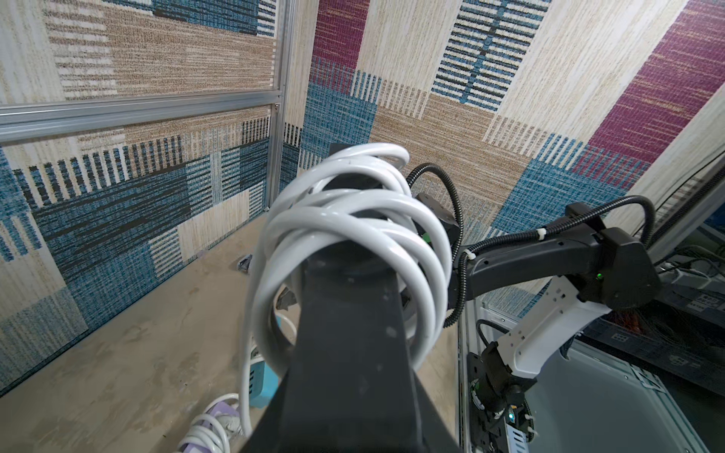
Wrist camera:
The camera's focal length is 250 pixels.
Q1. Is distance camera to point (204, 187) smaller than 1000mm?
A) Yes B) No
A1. A

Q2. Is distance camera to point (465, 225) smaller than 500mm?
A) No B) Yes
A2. A

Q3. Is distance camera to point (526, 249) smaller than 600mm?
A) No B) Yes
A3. B

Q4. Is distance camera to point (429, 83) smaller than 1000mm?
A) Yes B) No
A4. A

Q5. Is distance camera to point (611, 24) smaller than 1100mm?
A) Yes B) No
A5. A

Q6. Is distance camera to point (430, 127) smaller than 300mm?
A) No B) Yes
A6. A

